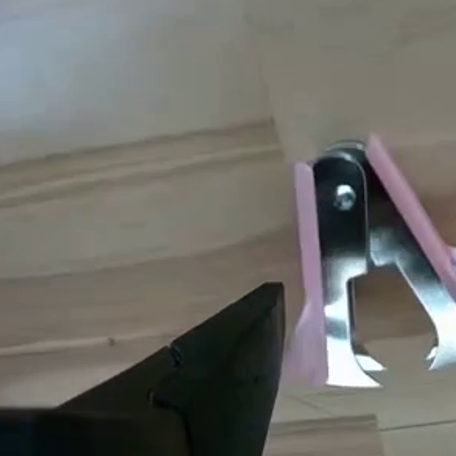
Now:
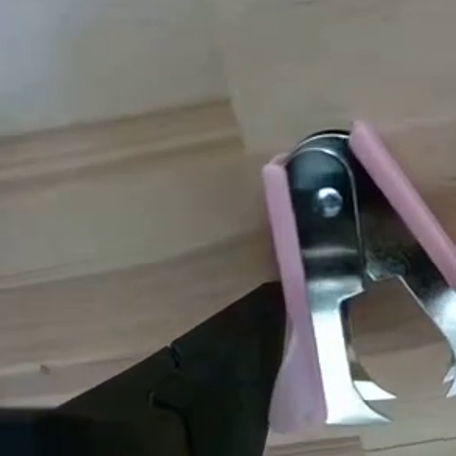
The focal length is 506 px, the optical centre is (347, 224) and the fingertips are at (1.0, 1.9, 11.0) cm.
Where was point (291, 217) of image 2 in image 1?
[314, 208]
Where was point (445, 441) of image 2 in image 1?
[452, 423]
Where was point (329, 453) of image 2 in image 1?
[348, 430]
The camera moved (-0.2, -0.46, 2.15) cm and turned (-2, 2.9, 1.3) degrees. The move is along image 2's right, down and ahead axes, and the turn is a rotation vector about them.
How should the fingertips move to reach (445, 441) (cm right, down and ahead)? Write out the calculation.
Same point in image 1: (452, 423)
Lens distortion: small
Without the rotation = (452, 423) rotated by (2, -2.9, -1.3) degrees = (429, 399)
Disparity in y = 399 − 441 = -42 px
Pixels from centre = 399 − 224 = 175 px
Depth = (focal length × move down − pixels from centre × move ahead) ÷ disparity = (506 × (-0.46) − 175 × 2.15) ÷ (-42) = (-232.76 − 376.25) ÷ (-42) = -609.01 ÷ (-42) = 14.5 cm
Right of the camera = (x − centre x) × depth ÷ focal length = (445 − 347) × 14.5 ÷ 506 = 2.8 cm
Down from the camera = (y − centre y) × depth ÷ focal length = (441 − 224) × 14.5 ÷ 506 = 6.2 cm
Offset = (right, down, depth) − fingertips = (2.8, 6.2, 14.5) − (1.0, 1.9, 11.0) = (1.8, 4.3, 3.5) cm
Between the fingers? no
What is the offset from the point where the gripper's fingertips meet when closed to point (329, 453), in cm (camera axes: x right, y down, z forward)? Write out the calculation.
Same point in image 1: (348, 430)
Lens distortion: small
Without the rotation = (348, 430) rotated by (2, -2.9, -1.3) degrees = (327, 410)
Disparity in y = 410 − 453 = -43 px
Pixels from centre = 410 − 224 = 186 px
Depth = (focal length × move down − pixels from centre × move ahead) ÷ disparity = (506 × (-0.46) − 186 × 2.15) ÷ (-43) = (-232.76 − 399.9) ÷ (-43) = -632.66 ÷ (-43) = 14.7 cm
Right of the camera = (x − centre x) × depth ÷ focal length = (329 − 347) × 14.7 ÷ 506 = -0.5 cm
Down from the camera = (y − centre y) × depth ÷ focal length = (453 − 224) × 14.7 ÷ 506 = 6.7 cm
Offset = (right, down, depth) − fingertips = (-0.5, 6.7, 14.7) − (1.0, 1.9, 11.0) = (-1.5, 4.8, 3.7) cm
Between the fingers? no
